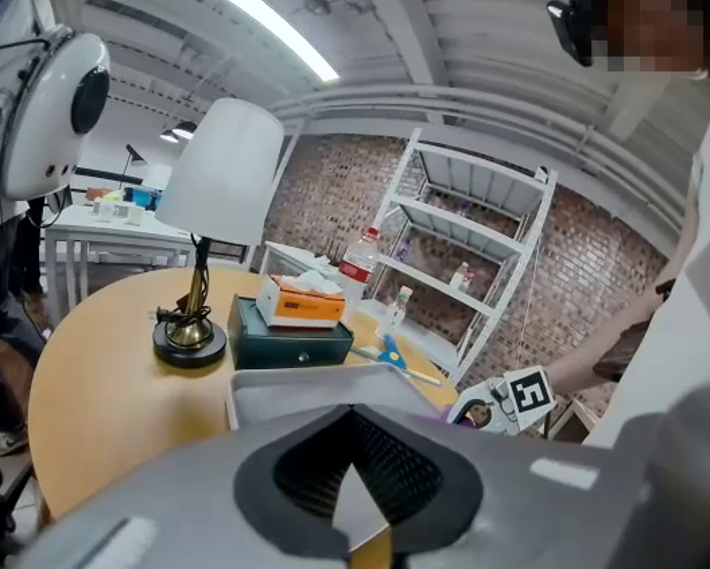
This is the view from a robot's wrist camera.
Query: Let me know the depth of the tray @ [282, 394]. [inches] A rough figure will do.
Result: 11 in
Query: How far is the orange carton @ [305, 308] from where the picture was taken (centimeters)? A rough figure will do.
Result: 38 cm
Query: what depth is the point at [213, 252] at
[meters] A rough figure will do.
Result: 2.61 m
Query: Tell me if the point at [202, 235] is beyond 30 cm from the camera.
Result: no
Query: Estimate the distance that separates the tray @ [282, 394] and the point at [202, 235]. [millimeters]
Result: 254 mm
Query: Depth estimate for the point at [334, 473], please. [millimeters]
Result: 80 mm
